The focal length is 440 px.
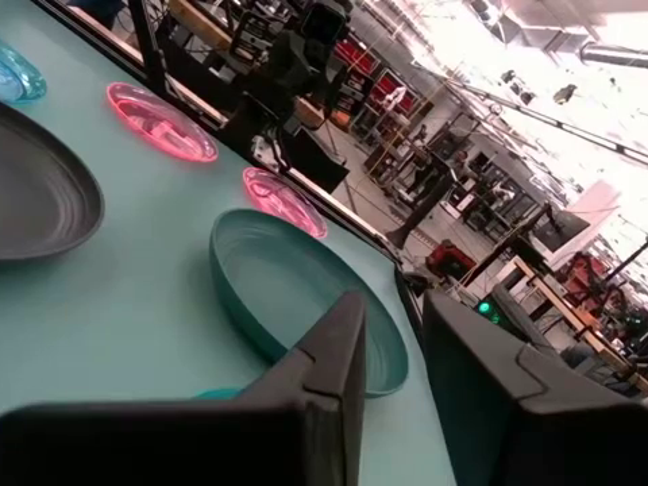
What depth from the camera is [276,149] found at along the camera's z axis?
2.645ft

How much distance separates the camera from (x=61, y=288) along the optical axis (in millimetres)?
294

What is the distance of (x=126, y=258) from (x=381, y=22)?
511.1 centimetres

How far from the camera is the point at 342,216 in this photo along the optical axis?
2.817 feet

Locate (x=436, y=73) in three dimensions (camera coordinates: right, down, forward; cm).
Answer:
(124.2, -186.2, 477.6)

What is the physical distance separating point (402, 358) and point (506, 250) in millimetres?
3952

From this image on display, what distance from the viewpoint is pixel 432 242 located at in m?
4.80

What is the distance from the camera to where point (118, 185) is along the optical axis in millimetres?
431

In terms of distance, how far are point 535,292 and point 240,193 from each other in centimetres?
359.4

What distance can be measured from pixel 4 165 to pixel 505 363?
0.40 m

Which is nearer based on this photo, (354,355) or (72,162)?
(354,355)

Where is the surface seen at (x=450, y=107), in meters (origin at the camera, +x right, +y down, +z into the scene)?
(1.400, -1.501, 4.805)

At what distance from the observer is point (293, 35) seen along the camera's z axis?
548 mm

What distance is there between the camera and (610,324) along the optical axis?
327.9 centimetres

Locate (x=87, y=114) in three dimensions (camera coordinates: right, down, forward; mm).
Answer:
(-264, -144, 502)

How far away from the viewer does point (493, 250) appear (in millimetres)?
4205

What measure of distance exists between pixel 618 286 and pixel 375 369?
361.2 centimetres

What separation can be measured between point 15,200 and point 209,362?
0.18m

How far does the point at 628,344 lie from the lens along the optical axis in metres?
3.14

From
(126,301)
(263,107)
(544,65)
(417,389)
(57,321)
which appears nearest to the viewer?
(57,321)

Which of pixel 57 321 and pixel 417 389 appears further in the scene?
pixel 417 389

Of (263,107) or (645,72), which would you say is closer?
(263,107)

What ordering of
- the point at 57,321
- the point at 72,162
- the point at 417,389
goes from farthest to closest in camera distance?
the point at 417,389 → the point at 72,162 → the point at 57,321
